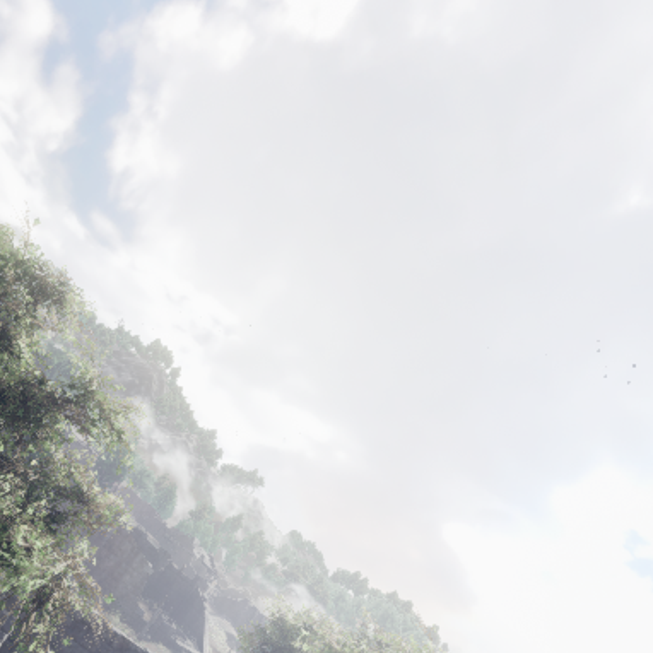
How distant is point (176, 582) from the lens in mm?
52481

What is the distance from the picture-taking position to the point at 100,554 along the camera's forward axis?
4049 centimetres

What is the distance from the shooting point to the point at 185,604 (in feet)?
171

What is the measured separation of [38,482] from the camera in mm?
7972

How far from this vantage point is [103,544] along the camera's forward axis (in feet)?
133

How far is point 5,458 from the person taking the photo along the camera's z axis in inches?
319

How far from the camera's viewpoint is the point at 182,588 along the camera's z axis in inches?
2073

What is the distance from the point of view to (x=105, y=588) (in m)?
40.4
